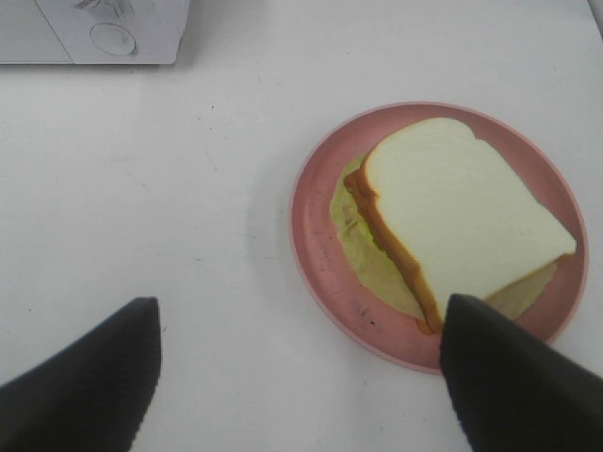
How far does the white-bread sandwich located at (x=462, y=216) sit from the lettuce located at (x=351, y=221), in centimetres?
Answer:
About 7.5 centimetres.
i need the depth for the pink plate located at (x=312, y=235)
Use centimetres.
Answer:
Close to 35.4 centimetres.
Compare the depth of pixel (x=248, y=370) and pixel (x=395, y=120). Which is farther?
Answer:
Pixel (x=395, y=120), I'd say.
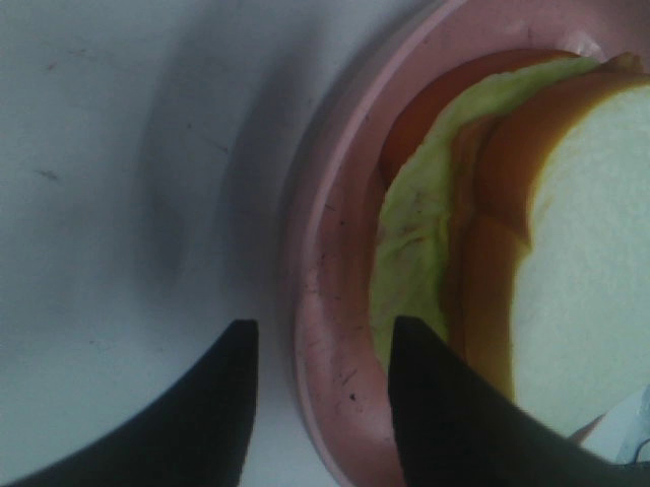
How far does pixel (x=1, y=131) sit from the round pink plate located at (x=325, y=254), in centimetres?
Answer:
About 9.3 centimetres.
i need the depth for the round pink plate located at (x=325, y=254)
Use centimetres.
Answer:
Close to 16.5 centimetres.
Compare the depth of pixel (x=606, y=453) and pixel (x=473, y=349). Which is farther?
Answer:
Pixel (x=606, y=453), I'd say.
